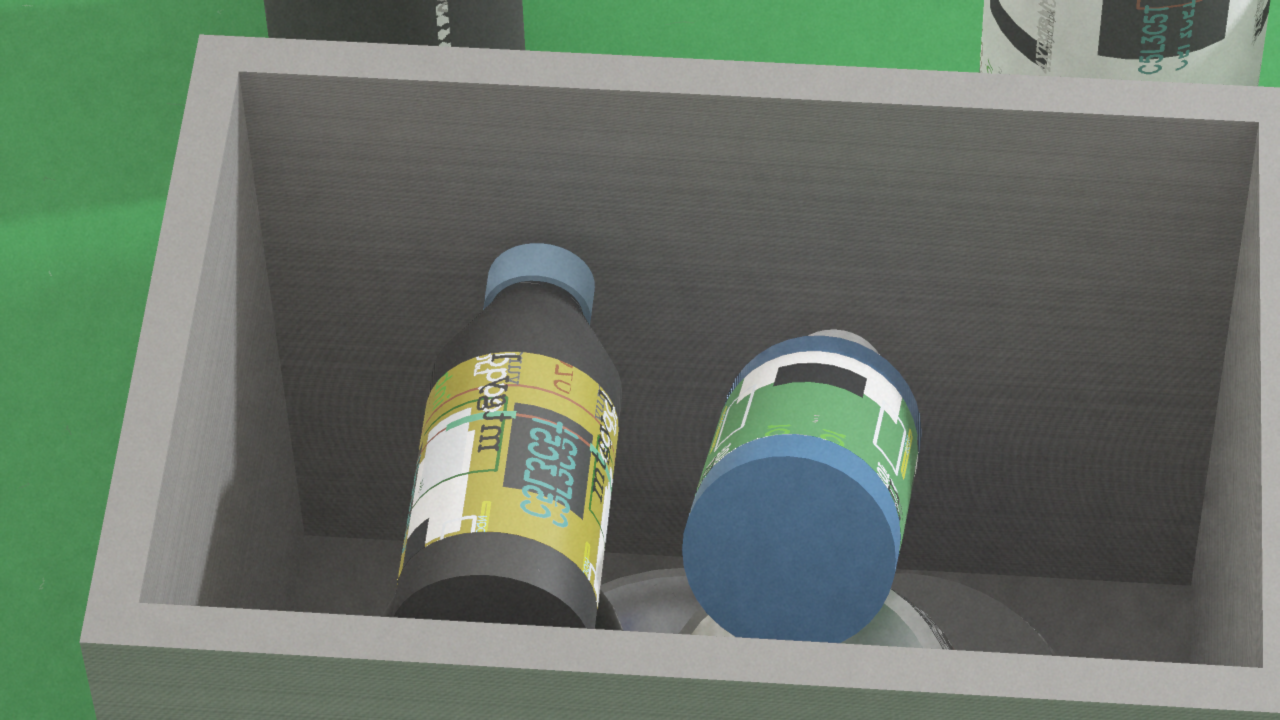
distance from camera to the surface at (675,86)? [inches]
=> 44.9 inches
At what distance from the camera does the surface at (394,246) appear? [inches]
=> 47.3 inches
Checking: how far is the bottle located at (804,492) from my camera right now? [inches]
=> 42.8 inches
Which sits in front relative to the camera, the surface at (982,240) or the surface at (111,330)?
=> the surface at (982,240)
Which object lies further away from the lens, the surface at (536,413) or the surface at (99,493)?
=> the surface at (99,493)
Give me the depth of the surface at (321,387). [inches]
=> 49.5 inches
How far does the surface at (982,240) sit from the surface at (99,493)? [inches]
=> 12.5 inches
